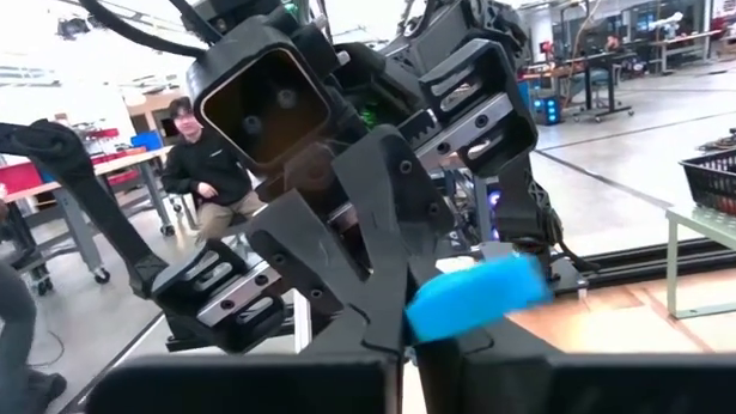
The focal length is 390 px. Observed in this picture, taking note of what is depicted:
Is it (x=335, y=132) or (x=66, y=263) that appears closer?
(x=335, y=132)

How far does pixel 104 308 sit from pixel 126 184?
248.0cm

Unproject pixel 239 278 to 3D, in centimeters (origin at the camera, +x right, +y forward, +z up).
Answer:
(-6.4, 19.5, -3.6)

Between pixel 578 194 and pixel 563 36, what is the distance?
271.5cm

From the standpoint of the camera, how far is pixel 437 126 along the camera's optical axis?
0.604 feet

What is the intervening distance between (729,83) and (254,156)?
6.995m

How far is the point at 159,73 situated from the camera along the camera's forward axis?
4.788 meters

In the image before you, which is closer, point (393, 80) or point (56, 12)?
point (393, 80)

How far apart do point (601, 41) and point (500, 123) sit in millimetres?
5908

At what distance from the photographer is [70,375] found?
7.420 ft

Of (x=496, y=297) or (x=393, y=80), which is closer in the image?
(x=496, y=297)

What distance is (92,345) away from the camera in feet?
8.334

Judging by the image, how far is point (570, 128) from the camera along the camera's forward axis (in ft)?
16.270

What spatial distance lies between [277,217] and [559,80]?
5.653 meters

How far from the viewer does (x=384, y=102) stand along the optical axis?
9.94 inches

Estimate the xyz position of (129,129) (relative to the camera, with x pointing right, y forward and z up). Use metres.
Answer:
(-2.945, 4.810, 0.955)

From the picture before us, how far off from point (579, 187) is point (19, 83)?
5.807 m

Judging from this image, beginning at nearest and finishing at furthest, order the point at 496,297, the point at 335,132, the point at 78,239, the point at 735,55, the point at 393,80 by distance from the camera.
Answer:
the point at 496,297 < the point at 335,132 < the point at 393,80 < the point at 78,239 < the point at 735,55

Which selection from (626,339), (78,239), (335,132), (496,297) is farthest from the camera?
(78,239)

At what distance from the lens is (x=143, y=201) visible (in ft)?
16.699

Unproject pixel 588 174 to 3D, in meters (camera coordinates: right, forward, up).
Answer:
(2.036, 3.560, 0.305)

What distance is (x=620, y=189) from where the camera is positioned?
3044mm

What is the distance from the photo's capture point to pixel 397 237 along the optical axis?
134 millimetres
